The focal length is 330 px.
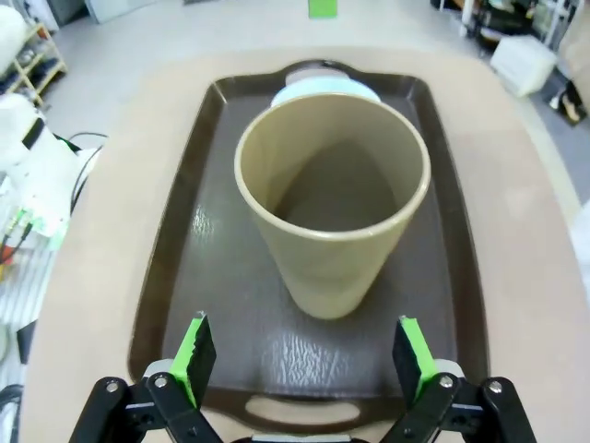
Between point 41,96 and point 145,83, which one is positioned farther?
point 41,96

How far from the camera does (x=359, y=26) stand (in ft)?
6.941

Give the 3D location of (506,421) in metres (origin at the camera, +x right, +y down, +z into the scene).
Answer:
(0.057, 0.053, 0.069)

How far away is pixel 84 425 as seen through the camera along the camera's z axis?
6.4 cm

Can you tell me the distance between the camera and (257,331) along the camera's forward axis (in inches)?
10.38

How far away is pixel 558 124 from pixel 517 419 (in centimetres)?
231.4

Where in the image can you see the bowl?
(324, 89)

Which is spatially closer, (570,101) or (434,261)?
(434,261)

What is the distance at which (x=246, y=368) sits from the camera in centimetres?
24.8

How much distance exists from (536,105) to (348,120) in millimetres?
2257

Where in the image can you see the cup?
(332, 197)

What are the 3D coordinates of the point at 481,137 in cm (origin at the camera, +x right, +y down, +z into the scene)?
(22.4, -11.2, 35.9)

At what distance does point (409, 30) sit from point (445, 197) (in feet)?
7.825

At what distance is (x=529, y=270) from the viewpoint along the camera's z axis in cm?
27.0

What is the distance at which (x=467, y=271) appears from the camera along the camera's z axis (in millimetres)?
260

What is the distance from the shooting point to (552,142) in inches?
59.64

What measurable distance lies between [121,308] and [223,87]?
12.02 inches

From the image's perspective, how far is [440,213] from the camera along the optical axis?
1.002ft

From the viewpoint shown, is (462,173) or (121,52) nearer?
(462,173)
